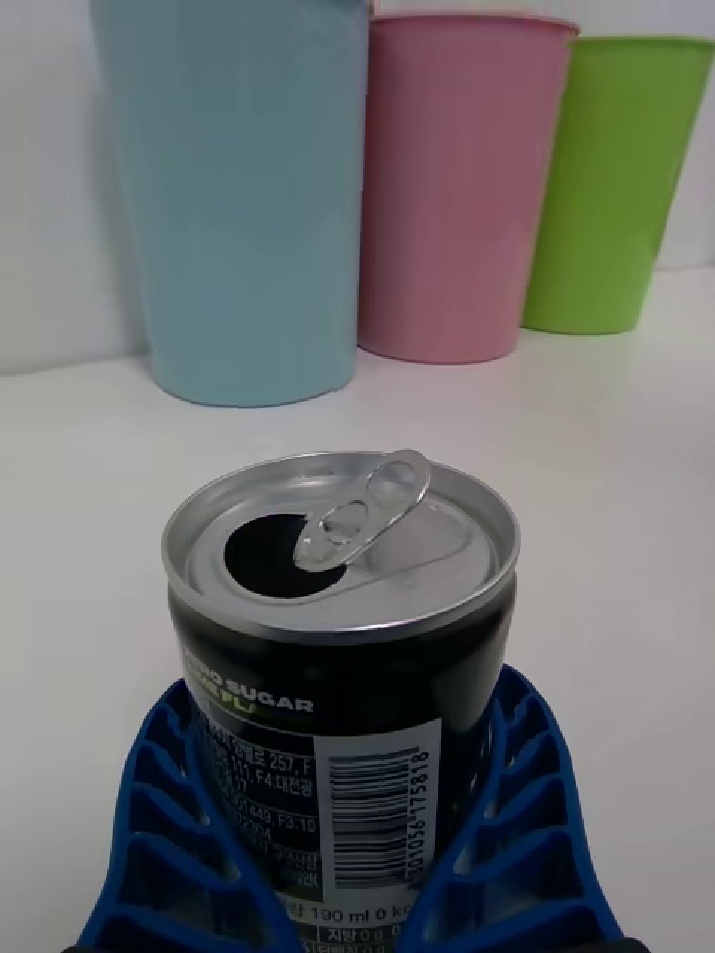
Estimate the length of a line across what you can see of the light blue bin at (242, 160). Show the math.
Real span ≈ 14.1 cm
Edge pixels: (128, 203), (361, 203)
Span in pixels = 361 - 128 = 233 px
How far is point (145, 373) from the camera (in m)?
0.446
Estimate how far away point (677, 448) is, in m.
0.351
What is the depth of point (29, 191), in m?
0.392
